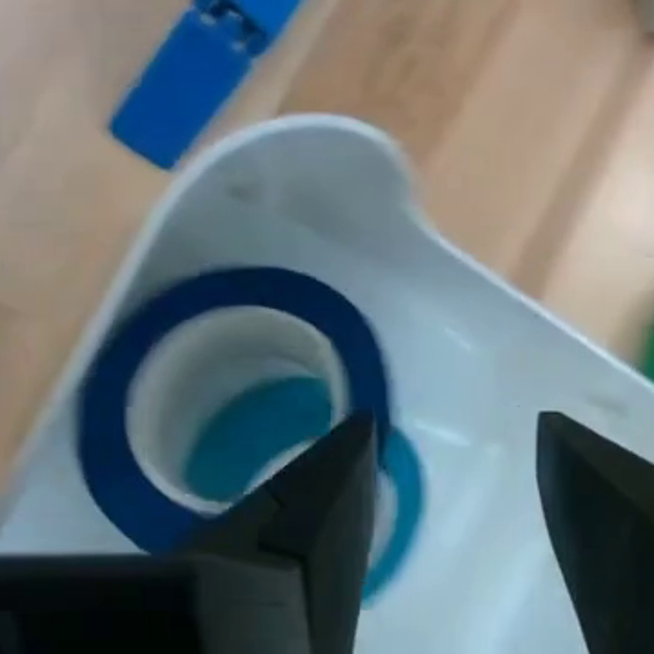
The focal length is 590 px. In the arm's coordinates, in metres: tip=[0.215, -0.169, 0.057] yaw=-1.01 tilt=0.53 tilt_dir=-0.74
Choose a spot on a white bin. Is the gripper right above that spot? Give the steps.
White bin: pixel (291, 198)
Going straight down, the gripper lands at: (323, 354)
Offset right in the picture ≈ -0.009 m
Offset up in the picture ≈ 0.044 m
Picture right, in the arm's axes = (cos(yaw), sin(yaw)) = (cos(-1.01), sin(-1.01)) = (0.532, -0.847)
Picture up, in the arm's axes = (-sin(yaw), cos(yaw)) = (0.847, 0.532)
Move = offset right × picture right + offset up × picture up = -0.009 × (0.532, -0.847) + 0.044 × (0.847, 0.532) = (0.032, 0.031) m
New position = tip + move = (0.215, -0.169) + (0.032, 0.031) = (0.247, -0.138) m
Distance to move = √(0.032² + 0.031²) = 0.045 m
Lined up (within 0.02 m)? 0.045 ≥ 0.02, so no
